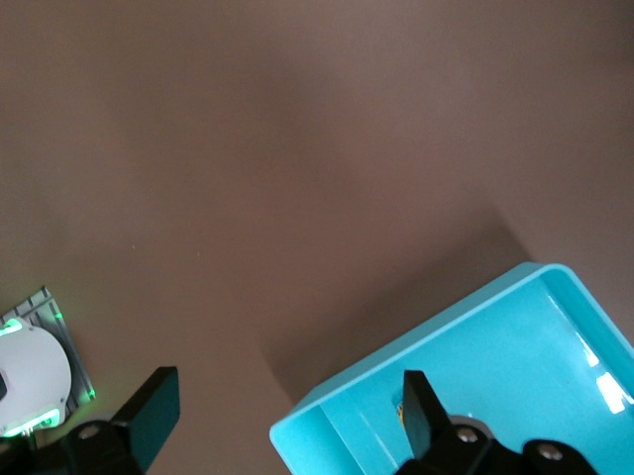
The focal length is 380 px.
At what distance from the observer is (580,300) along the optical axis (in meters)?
0.32

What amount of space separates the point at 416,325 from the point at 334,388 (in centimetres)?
11.6

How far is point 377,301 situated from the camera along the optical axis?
444mm

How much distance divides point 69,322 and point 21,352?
0.07m

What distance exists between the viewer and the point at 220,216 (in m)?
0.50

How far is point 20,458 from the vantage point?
98 millimetres

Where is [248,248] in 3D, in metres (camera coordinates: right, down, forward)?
(-0.091, 0.013, 0.492)

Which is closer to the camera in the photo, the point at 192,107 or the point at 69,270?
the point at 192,107

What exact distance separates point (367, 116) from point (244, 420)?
0.42 meters

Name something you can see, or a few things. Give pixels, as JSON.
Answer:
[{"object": "car", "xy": [401, 410]}]

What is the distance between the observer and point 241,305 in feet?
1.65

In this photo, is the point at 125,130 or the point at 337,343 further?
the point at 125,130

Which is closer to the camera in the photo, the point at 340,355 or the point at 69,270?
the point at 340,355

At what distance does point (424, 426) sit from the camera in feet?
0.39

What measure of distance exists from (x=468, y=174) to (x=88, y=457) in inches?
15.53

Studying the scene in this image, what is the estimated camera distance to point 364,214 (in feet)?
1.45

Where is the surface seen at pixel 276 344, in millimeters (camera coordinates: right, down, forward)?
(-54, 135, 490)

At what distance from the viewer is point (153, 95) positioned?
20.44 inches
